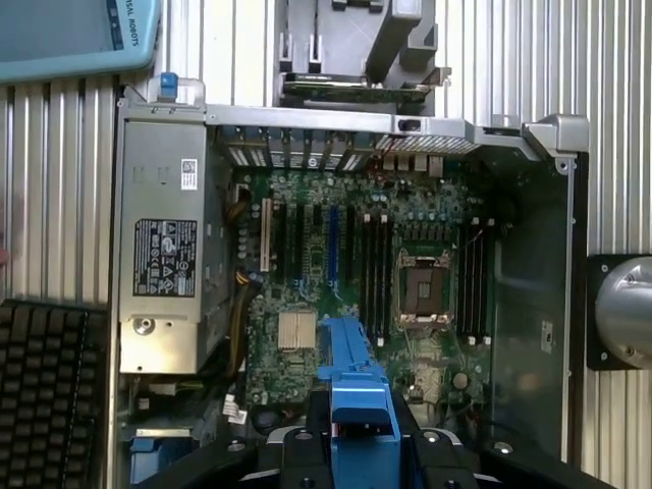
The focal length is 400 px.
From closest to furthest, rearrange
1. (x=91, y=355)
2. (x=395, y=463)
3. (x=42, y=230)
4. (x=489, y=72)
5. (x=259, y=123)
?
(x=395, y=463) < (x=259, y=123) < (x=91, y=355) < (x=42, y=230) < (x=489, y=72)

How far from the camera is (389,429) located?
0.347 feet

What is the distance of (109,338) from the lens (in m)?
0.326

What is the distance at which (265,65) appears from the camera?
1.644 feet

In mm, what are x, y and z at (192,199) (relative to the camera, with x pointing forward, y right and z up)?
(334, -111, 42)

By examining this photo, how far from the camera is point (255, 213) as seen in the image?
0.477m

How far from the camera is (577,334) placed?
1.183ft

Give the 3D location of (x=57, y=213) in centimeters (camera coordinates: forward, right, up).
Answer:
(48.6, -32.8, 4.4)

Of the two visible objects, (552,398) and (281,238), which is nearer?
(552,398)

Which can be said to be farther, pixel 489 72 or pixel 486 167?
pixel 489 72

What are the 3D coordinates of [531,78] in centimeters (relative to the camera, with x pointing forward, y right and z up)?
(53.7, 27.8, 23.0)

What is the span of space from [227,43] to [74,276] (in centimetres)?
34.5

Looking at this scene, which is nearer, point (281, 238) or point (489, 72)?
point (281, 238)

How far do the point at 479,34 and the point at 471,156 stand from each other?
19.0 centimetres

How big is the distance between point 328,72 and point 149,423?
1.422 ft

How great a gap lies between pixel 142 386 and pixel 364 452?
0.337 metres

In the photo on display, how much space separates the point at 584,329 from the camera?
1.184ft

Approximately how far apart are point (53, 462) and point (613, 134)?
2.691 feet

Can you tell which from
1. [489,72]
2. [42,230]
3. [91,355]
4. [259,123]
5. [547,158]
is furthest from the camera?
[489,72]

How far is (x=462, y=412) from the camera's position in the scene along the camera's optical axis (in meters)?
0.511

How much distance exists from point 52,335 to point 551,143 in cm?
56.2

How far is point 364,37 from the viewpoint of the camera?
0.505 metres

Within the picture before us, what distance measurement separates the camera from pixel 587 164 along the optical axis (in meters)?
0.361
